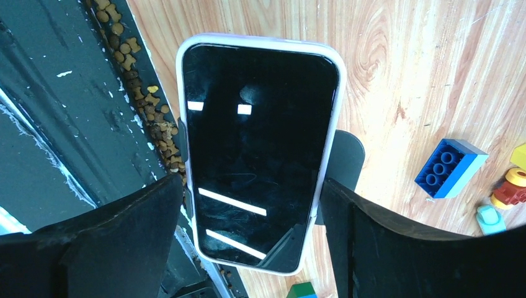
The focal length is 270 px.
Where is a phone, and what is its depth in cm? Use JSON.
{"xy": [262, 84], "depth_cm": 11.1}
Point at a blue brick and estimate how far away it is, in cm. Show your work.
Position in the image: (457, 158)
Opposite edges: (429, 195), (468, 143)
Span in the image = √((468 − 429)² + (195 − 143)²) = 65 px
True span ≈ 7.2 cm
Distance = focal length × true span ÷ span in the image = 270 × 7.2 ÷ 65 = 29.9 cm
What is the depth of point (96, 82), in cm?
16.9
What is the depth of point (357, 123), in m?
0.251
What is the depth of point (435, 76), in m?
0.245
